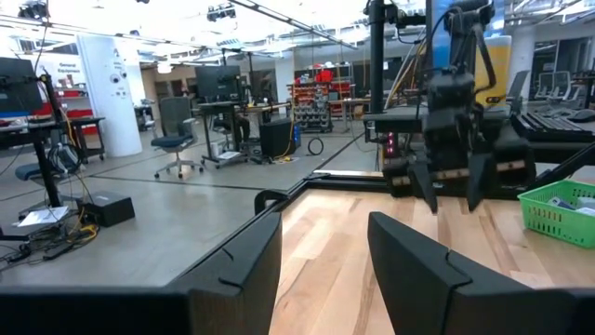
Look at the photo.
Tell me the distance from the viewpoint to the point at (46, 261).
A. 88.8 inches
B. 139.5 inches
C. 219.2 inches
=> A.
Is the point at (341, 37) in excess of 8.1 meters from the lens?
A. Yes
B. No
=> B.
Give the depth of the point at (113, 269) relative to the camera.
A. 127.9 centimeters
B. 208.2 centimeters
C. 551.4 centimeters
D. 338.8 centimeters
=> B.
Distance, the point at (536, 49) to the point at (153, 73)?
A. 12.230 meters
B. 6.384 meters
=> B.
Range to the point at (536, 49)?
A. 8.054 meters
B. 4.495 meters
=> B.
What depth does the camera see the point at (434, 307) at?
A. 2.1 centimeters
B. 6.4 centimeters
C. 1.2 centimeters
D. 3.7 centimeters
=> B.
